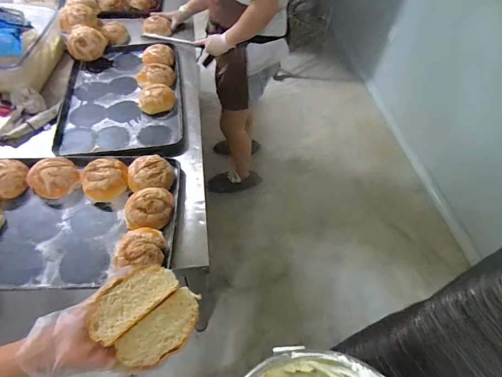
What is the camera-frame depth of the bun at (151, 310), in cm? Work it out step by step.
Edges: (170, 269), (103, 346)
Real size parallel to the image plane ≈ 14.7 cm
Apparent size = √((170 − 103)² + (346 − 269)²) = 102 px
Focal length ≈ 320 px
Distance = focal length × real size / apparent size = 320 × 14.7 / 102 = 46.1 cm
